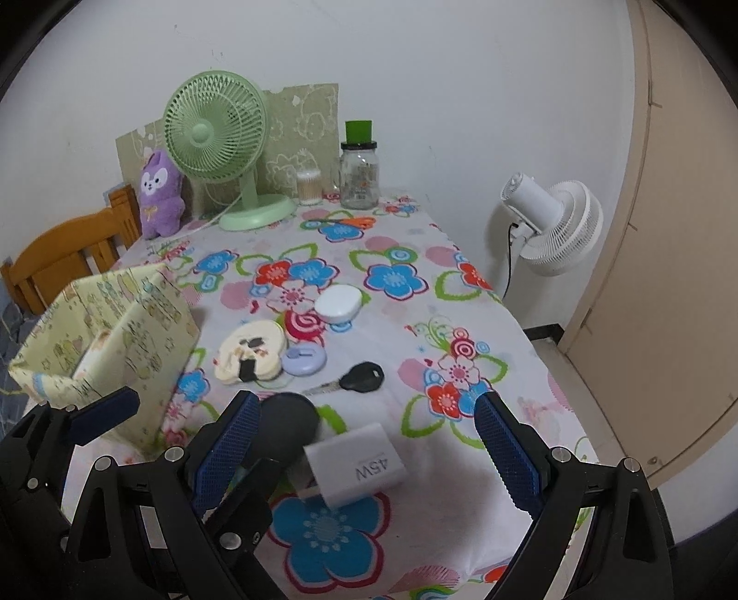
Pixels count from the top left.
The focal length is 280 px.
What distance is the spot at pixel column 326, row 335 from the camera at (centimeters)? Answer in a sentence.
Looking through the camera, the spot at pixel column 326, row 335 is about 28.7 centimeters away.

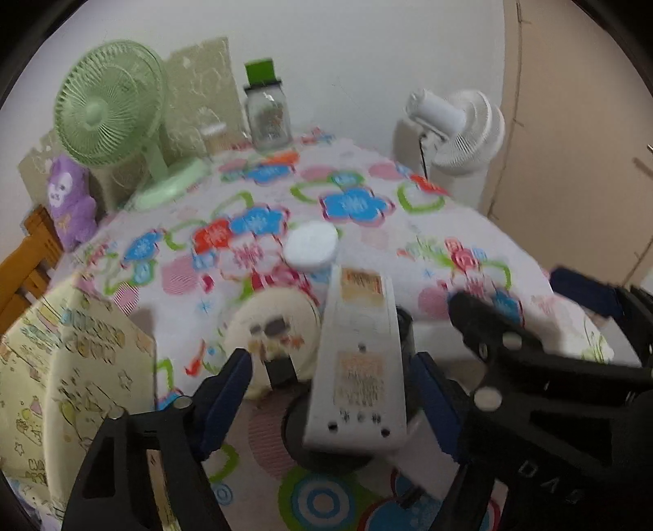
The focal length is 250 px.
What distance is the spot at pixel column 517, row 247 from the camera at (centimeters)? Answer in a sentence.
Looking through the camera, the spot at pixel column 517, row 247 is about 21.5 centimeters away.

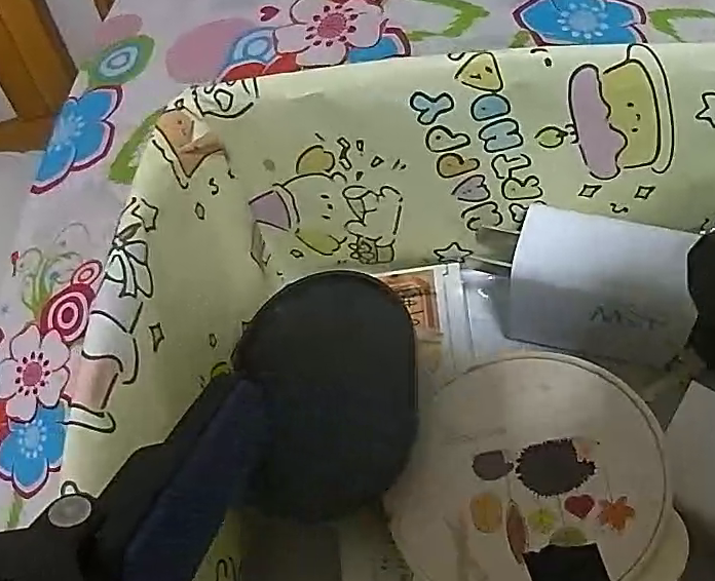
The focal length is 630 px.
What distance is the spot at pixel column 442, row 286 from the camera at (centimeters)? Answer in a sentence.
Looking through the camera, the spot at pixel column 442, row 286 is about 20.2 centimeters away.

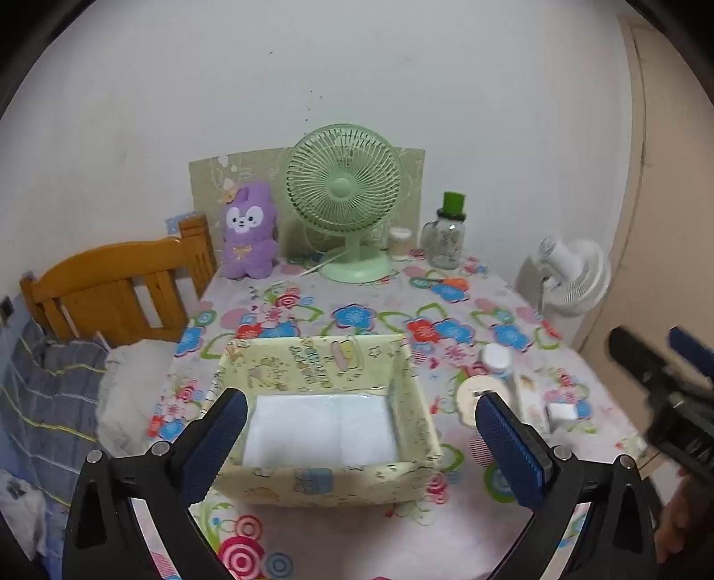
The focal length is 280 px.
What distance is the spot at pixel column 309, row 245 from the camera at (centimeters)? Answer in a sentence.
Looking through the camera, the spot at pixel column 309, row 245 is about 70.0 centimeters away.

